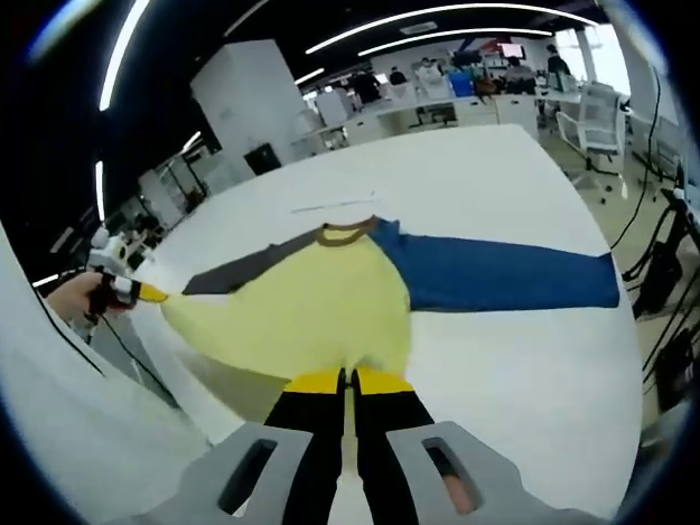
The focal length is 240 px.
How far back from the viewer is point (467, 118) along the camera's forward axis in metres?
1.670

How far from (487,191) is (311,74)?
6.156 meters

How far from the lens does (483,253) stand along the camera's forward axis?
11.69 inches

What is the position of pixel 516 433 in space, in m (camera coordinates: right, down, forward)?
(0.145, 0.148, 0.126)

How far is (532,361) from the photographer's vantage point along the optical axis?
168 millimetres

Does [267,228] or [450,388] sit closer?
[450,388]

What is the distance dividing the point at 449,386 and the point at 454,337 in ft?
0.185

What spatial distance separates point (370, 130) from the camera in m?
2.145

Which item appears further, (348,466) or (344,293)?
(344,293)

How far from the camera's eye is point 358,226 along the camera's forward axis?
1.511 ft

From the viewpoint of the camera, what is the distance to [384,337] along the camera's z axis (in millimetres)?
259

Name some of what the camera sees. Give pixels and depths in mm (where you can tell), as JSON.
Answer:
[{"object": "white sleeve", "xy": [73, 444]}, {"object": "white table", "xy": [521, 364], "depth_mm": 172}, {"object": "thin pale strip", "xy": [329, 204], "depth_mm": 610}]

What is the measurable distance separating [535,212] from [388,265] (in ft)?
0.919

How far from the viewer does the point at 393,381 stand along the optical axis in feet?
0.284

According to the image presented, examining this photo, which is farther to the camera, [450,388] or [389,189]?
[389,189]

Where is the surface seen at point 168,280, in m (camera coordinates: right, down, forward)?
(-0.711, 0.069, 0.732)

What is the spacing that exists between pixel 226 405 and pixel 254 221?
2.074 feet

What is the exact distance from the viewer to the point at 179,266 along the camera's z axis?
78.2 cm
